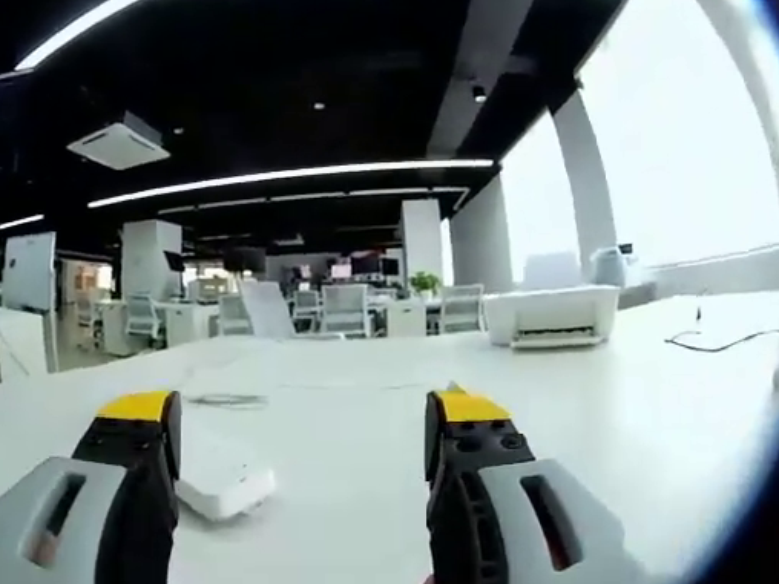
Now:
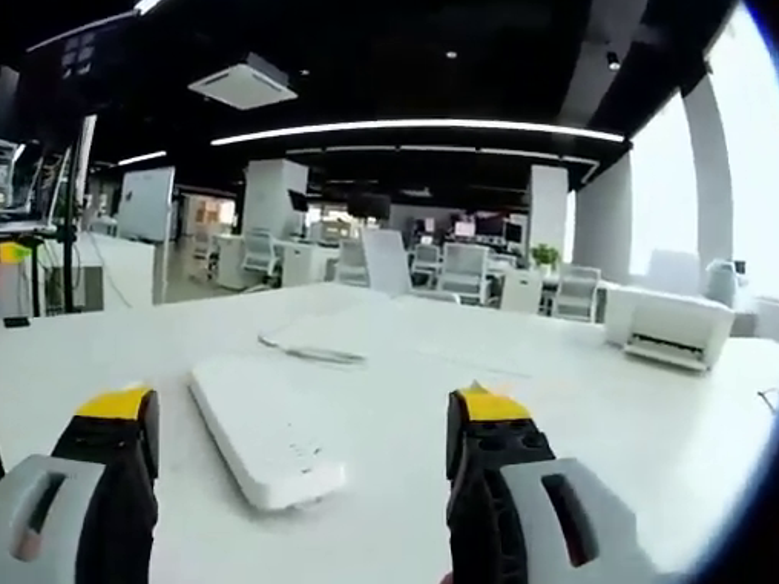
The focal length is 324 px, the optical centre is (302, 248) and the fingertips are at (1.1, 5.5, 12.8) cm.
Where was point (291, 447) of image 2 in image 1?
[224, 467]
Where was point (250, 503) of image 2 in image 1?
[203, 516]
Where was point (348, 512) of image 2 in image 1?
[286, 516]
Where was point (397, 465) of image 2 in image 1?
[318, 472]
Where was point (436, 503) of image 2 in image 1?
[365, 504]
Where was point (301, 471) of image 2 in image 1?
[239, 480]
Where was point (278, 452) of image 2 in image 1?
[214, 472]
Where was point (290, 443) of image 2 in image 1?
[222, 465]
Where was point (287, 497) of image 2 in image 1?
[234, 505]
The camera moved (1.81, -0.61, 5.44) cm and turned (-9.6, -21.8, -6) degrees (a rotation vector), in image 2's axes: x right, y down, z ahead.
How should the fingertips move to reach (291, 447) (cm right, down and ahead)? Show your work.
Same point in image 1: (224, 467)
Lens distortion: too large to triangulate
Estimated depth ≈ 20.0 cm
Right of the camera ≈ -0.8 cm
Down from the camera ≈ 14.3 cm
From the fingertips = (right, down, depth) − fingertips = (-0.8, 14.3, 20.0) − (1.1, 5.5, 12.8) = (-1.9, 8.8, 7.2) cm
Between the fingers? no
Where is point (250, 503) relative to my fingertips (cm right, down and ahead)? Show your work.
Same point in image 1: (203, 516)
Lens distortion: too large to triangulate
Estimated depth ≈ 17.3 cm
Right of the camera ≈ -3.6 cm
Down from the camera ≈ 18.0 cm
From the fingertips = (right, down, depth) − fingertips = (-3.6, 18.0, 17.3) − (1.1, 5.5, 12.8) = (-4.7, 12.5, 4.5) cm
Between the fingers? no
